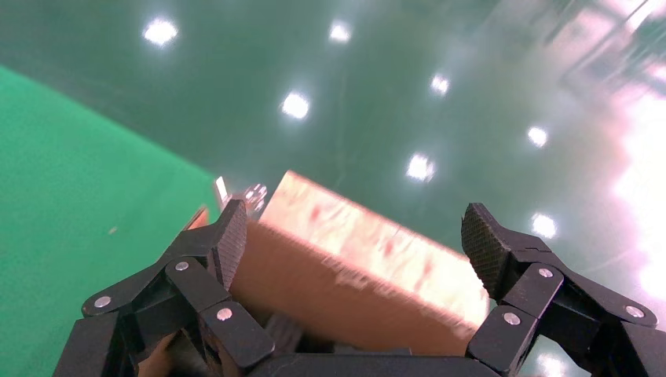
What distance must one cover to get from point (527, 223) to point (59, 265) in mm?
671

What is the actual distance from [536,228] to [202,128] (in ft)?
1.89

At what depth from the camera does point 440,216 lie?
0.55 metres

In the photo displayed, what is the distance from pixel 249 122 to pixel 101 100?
0.691 ft

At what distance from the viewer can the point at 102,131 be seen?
0.46m

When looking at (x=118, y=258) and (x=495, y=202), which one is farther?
(x=495, y=202)

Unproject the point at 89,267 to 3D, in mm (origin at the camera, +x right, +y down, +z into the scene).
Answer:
(-275, 84, 380)

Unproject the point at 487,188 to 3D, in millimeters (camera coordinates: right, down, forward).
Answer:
(268, -6, 601)

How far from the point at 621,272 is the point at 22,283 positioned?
857mm

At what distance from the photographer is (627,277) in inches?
23.01

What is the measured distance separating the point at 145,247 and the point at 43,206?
12.7 centimetres

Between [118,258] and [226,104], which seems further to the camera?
[226,104]

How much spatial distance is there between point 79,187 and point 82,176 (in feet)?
0.05

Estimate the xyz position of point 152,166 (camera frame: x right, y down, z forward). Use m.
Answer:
(-0.242, -0.034, 0.451)

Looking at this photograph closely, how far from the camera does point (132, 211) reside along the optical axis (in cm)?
41.8

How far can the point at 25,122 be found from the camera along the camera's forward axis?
17.26 inches

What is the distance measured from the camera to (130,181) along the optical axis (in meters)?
0.44

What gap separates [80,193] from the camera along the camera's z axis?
0.41 metres

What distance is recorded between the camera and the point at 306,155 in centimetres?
53.8

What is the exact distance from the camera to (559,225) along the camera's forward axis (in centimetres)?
60.3
